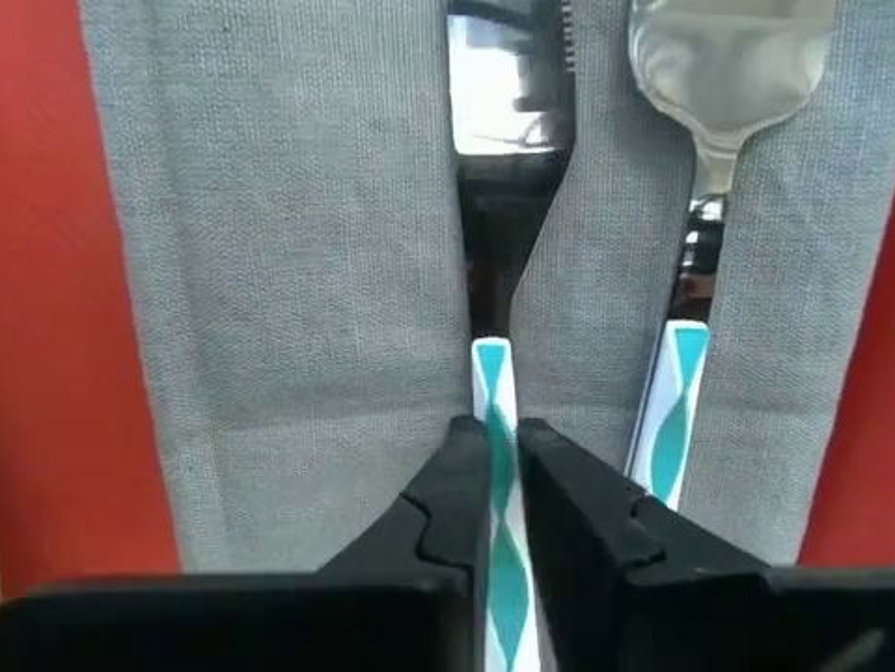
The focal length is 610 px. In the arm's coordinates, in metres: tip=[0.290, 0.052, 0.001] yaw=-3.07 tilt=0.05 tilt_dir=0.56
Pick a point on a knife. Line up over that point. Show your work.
Knife: pixel (504, 223)
Where the gripper would land: (513, 430)
Error right in the picture ≈ -0.003 m
Error up in the picture ≈ 0.038 m
Picture right, in the arm's axes = (cos(yaw), sin(yaw)) = (cos(-3.07), sin(-3.07)) = (-0.997, -0.072)
Picture up, in the arm's axes = (-sin(yaw), cos(yaw)) = (0.072, -0.997)
Move = error right · picture right + error up · picture up = -0.003 · (-0.997, -0.072) + 0.038 · (0.072, -0.997) = (0.006, -0.038) m
New position = tip + move = (0.290, 0.052) + (0.006, -0.038) = (0.296, 0.014) m
Distance to move = √(0.006² + (-0.038)²) = 0.038 m
Lined up before moving (within 0.02 m)? 0.038 ≥ 0.02, so no
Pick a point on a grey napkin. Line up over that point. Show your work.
Grey napkin: pixel (295, 280)
Where the gripper would land: (513, 430)
Error right in the picture ≈ -0.037 m
Error up in the picture ≈ 0.029 m
Picture right, in the arm's axes = (cos(yaw), sin(yaw)) = (cos(-3.07), sin(-3.07)) = (-0.997, -0.072)
Picture up, in the arm's axes = (-sin(yaw), cos(yaw)) = (0.072, -0.997)
Move = error right · picture right + error up · picture up = -0.037 · (-0.997, -0.072) + 0.029 · (0.072, -0.997) = (0.039, -0.026) m
New position = tip + move = (0.290, 0.052) + (0.039, -0.026) = (0.329, 0.026) m
Distance to move = √(0.039² + (-0.026)²) = 0.047 m
Lined up before moving (within 0.02 m)? 0.047 ≥ 0.02, so no
